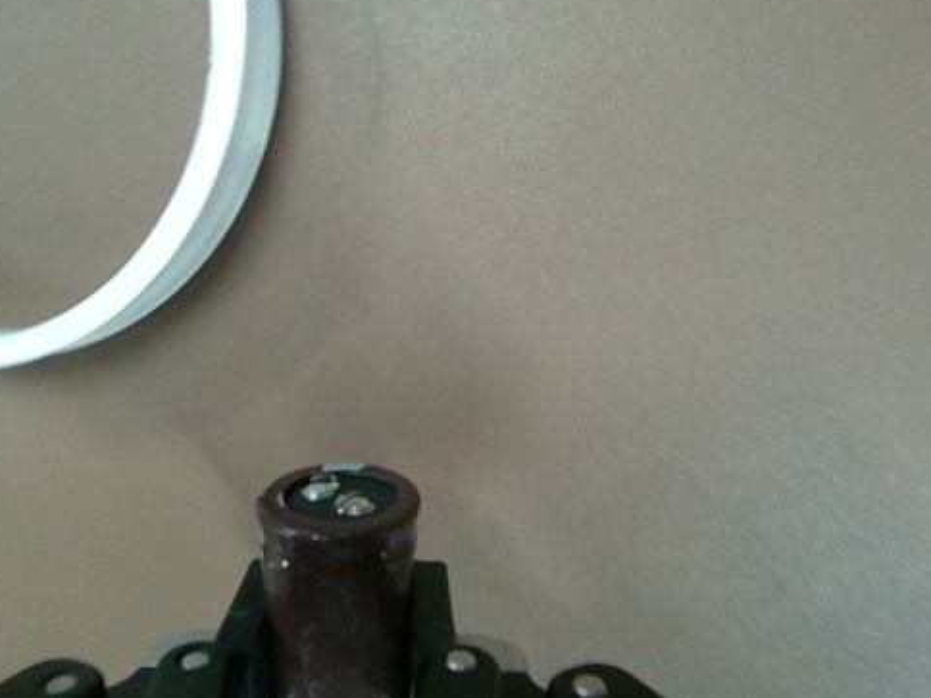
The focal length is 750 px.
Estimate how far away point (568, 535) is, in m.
0.18
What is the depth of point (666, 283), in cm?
17.3
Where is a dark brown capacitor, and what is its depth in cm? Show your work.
Location: (337, 522)
Edge pixels: (276, 633), (408, 633)
Apparent size = 408 − 276 = 132 px
True size ≈ 2.4 cm
Depth = focal length × true size ÷ apparent size = 750 × 2.4 ÷ 132 = 13.6 cm
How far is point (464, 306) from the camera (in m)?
0.18
